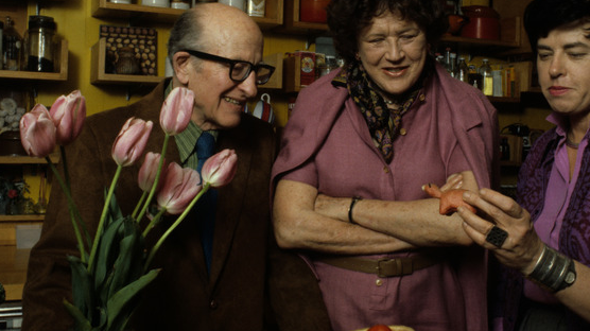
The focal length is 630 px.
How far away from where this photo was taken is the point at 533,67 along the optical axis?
4.12 m

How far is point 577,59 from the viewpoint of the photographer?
1598mm

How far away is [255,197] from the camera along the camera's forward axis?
1.72 metres

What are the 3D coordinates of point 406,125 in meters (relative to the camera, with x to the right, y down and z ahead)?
(0.30, -0.11, 1.72)

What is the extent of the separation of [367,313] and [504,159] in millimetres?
2743

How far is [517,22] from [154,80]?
7.94 feet

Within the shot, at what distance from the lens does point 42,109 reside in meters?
0.76

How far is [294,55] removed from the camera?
343cm

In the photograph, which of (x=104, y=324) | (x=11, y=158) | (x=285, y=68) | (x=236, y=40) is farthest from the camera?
(x=285, y=68)

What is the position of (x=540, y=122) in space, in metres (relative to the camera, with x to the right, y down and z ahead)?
(1.76, -0.31, 4.54)

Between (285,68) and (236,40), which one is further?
(285,68)

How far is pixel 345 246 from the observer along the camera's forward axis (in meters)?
1.63

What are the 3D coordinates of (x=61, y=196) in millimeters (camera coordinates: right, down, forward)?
(-513, 69, 1382)

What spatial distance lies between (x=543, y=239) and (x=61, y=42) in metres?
2.32

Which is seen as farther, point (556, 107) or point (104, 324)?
point (556, 107)

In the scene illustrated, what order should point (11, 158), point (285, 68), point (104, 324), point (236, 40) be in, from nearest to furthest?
point (104, 324)
point (236, 40)
point (11, 158)
point (285, 68)

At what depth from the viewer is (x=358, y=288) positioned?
5.39 ft

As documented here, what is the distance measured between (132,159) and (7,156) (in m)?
2.36

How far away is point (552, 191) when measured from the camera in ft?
5.62

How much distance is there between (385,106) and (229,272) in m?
0.61

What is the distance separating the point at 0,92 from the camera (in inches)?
121

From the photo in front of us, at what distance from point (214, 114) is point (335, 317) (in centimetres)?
62
